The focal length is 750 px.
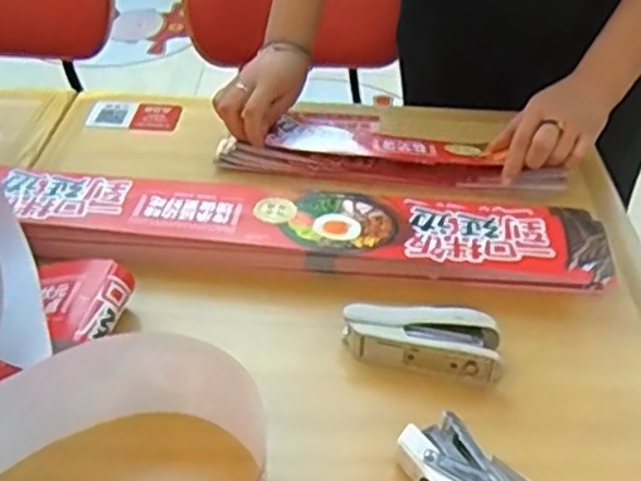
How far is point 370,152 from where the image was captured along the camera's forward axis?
76.7cm

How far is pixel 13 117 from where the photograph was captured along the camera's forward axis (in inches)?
31.52

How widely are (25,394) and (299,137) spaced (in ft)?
1.355

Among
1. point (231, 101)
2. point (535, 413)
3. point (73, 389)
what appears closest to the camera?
point (73, 389)

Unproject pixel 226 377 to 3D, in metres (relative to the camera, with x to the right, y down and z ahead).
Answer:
(-0.064, 0.092, 0.504)

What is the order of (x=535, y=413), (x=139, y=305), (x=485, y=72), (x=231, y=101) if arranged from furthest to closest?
1. (x=485, y=72)
2. (x=231, y=101)
3. (x=139, y=305)
4. (x=535, y=413)

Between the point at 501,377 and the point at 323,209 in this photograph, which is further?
the point at 323,209

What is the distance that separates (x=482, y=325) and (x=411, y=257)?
0.286 feet

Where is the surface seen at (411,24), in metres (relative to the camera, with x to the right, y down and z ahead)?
(0.115, -0.275, 0.957)

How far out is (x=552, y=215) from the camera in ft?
2.191

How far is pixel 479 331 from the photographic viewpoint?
1.858ft

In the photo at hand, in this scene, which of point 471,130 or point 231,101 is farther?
point 471,130

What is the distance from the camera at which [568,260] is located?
626 mm

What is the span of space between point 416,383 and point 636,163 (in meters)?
0.513

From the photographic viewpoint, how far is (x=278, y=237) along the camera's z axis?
63.3 cm

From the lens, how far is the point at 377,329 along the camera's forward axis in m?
0.565

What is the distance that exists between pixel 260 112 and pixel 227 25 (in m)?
0.584

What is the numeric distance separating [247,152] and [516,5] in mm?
395

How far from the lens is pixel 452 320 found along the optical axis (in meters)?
0.564

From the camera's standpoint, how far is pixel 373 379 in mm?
558

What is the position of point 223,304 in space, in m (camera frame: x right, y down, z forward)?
(-0.081, 0.053, 0.624)

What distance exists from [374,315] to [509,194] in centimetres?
24.2

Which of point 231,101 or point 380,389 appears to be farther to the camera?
point 231,101
